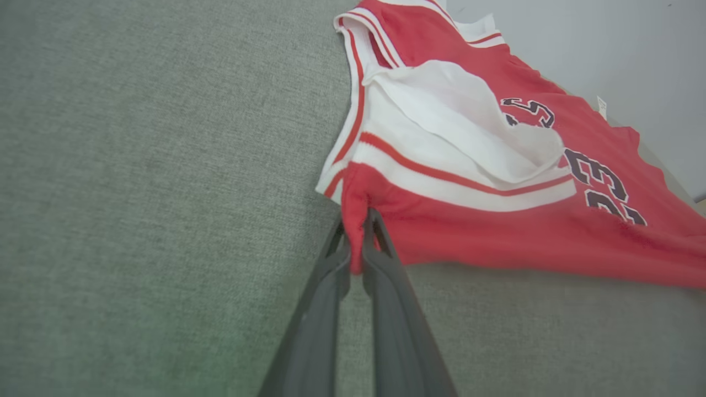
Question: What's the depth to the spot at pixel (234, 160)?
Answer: 120 mm

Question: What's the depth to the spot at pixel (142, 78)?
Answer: 121 mm

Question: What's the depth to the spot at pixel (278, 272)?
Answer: 110 mm

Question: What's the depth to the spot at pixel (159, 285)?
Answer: 94 mm

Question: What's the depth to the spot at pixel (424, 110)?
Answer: 156 mm

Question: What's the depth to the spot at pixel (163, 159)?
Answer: 109 mm

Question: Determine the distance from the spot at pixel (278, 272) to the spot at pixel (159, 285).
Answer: 42 mm

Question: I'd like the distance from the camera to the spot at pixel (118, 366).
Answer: 82 mm

